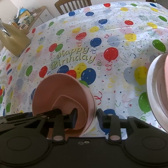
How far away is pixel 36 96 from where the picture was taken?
15.1 cm

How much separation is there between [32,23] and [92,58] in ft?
2.687

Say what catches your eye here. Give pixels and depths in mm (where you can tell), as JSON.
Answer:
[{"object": "white plate", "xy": [152, 82], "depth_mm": 165}, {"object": "wooden chair", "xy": [72, 5]}, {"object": "pink bowl", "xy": [58, 90], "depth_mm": 165}, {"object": "cluttered sideboard", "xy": [24, 17], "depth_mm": 647}, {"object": "gold jug", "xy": [13, 38], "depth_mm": 389}]

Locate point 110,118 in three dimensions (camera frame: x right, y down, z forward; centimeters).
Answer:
(2.7, 3.5, 9.1)

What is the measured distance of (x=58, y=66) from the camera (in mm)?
310

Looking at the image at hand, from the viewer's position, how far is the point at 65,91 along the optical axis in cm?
16.4

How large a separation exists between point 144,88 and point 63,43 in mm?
323

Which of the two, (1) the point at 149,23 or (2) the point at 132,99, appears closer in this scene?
(2) the point at 132,99

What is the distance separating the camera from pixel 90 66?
0.263 m

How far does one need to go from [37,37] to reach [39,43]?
0.300ft

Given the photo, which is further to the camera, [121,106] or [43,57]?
[43,57]

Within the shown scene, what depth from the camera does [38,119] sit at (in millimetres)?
82

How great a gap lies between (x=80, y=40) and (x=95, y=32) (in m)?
0.066

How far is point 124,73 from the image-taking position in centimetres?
22.2

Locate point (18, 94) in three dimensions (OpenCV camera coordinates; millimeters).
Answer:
(-273, 43, 335)

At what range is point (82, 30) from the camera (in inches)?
13.77

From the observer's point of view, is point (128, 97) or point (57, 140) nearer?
point (57, 140)

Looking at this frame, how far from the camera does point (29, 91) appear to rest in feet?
1.045
